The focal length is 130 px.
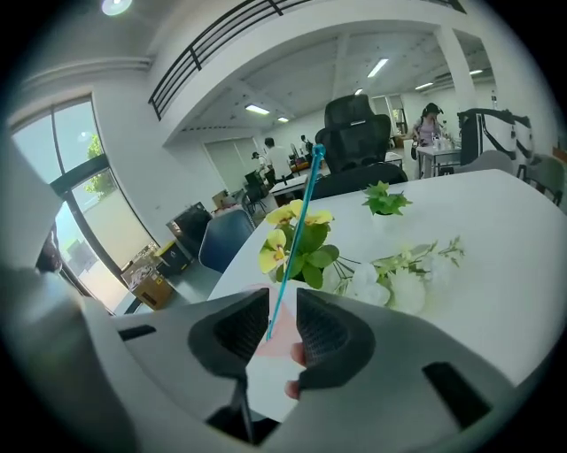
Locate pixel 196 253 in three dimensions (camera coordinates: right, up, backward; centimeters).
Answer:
(-146.6, -48.8, -198.7)

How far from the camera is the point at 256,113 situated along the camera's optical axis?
3327 millimetres

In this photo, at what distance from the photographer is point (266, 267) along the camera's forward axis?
0.15 m

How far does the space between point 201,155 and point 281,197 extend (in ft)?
8.45

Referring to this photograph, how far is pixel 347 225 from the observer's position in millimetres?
311

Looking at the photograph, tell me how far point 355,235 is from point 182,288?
7.671ft

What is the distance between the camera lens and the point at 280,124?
453.5 cm

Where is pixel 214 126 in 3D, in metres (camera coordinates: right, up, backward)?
(-1.958, 2.783, -3.063)

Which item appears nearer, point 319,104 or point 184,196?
point 184,196

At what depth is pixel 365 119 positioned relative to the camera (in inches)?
21.72

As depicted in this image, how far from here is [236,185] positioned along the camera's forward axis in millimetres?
3999

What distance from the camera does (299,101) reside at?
10.614ft

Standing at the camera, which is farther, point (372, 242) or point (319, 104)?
point (319, 104)

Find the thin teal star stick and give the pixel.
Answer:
(306, 198)

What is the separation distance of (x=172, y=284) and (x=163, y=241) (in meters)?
0.81

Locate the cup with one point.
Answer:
(277, 335)

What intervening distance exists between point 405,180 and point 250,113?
4.42 m

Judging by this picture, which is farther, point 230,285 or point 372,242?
point 230,285

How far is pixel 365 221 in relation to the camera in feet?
0.96
